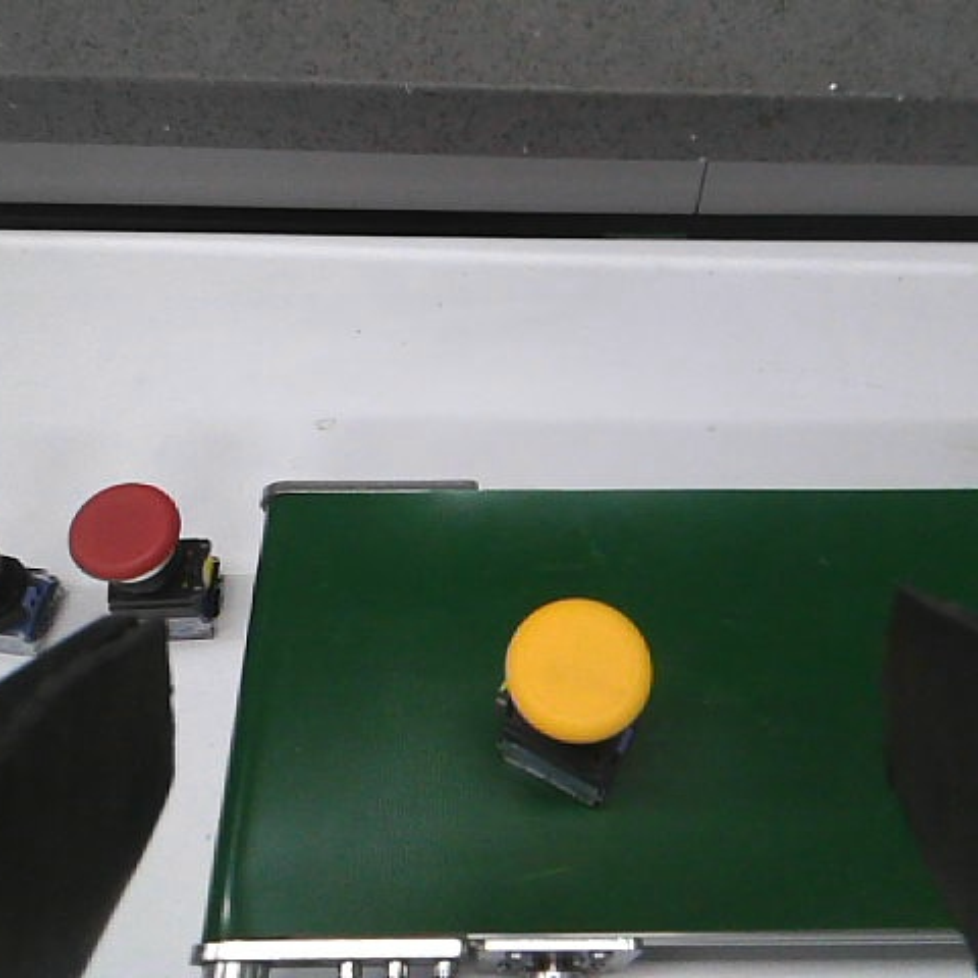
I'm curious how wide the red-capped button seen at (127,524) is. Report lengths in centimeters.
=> 3.7 cm wide.
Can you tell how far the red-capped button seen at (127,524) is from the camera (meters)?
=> About 0.354 m.
